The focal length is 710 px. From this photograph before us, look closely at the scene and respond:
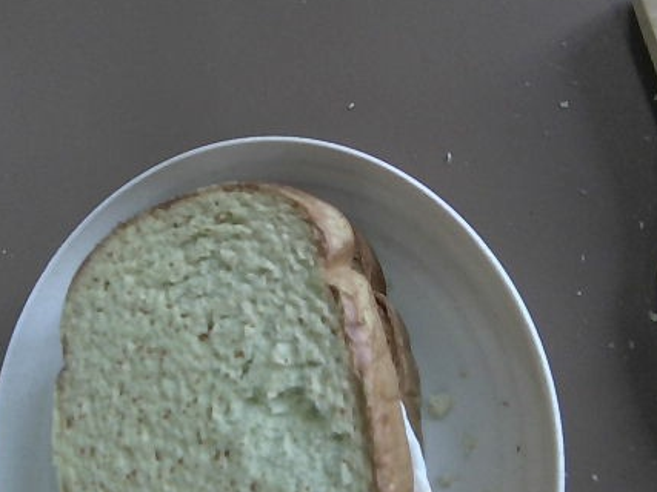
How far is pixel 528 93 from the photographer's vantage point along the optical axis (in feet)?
0.807

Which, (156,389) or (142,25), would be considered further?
(142,25)

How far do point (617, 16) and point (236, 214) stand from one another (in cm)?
14.5

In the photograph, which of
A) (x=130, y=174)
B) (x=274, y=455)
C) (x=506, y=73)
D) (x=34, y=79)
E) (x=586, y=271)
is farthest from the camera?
(x=34, y=79)

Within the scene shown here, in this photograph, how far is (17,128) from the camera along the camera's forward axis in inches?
12.89

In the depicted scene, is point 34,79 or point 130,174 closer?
point 130,174

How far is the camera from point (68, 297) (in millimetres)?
241

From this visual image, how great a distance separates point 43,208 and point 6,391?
0.085 meters

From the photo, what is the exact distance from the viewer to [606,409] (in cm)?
22.0

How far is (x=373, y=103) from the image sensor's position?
0.266 metres

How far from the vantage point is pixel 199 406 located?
0.213 m

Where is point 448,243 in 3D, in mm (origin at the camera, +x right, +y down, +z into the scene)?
(38, -1, 229)

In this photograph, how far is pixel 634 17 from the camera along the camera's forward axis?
0.238m

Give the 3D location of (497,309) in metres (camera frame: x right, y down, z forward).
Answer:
(0.051, 0.019, 0.218)

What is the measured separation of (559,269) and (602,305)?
0.66 inches

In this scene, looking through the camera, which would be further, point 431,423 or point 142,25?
point 142,25

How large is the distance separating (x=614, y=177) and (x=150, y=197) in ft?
0.537

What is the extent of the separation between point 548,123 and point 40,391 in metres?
0.211

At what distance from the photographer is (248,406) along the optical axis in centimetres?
20.9

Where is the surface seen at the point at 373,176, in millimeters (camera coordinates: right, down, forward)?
(15, -23, 234)

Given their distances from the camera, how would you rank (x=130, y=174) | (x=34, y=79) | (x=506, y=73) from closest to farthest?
(x=506, y=73) → (x=130, y=174) → (x=34, y=79)

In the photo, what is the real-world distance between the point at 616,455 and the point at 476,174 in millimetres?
98

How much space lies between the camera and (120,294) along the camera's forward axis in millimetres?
230
